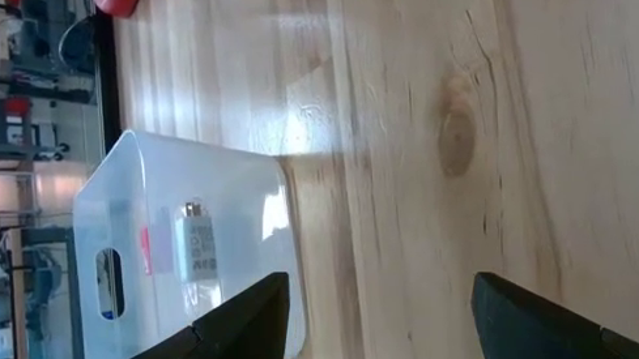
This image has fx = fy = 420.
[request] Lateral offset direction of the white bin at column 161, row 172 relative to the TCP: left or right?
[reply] Left.
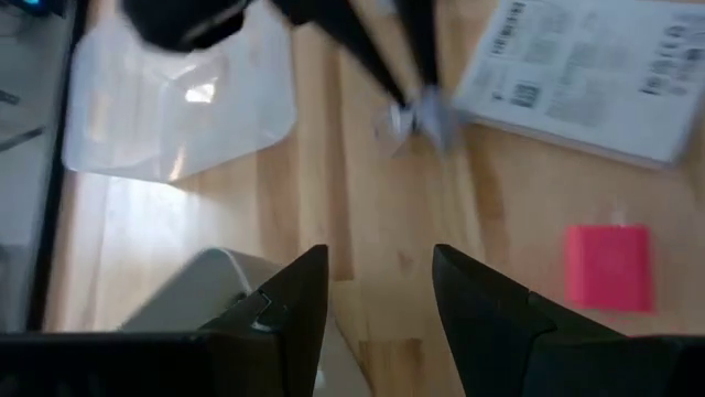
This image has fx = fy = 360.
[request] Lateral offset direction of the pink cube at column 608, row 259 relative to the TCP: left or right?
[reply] Right.
